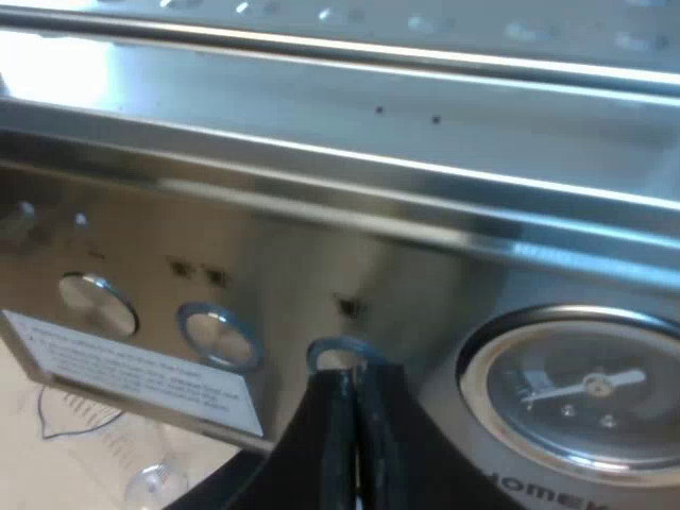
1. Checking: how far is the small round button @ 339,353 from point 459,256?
About 3.7 centimeters
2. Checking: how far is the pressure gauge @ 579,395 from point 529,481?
About 2.8 centimeters
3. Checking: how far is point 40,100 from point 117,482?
About 35.8 centimeters
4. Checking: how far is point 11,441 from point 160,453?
About 11.0 centimeters
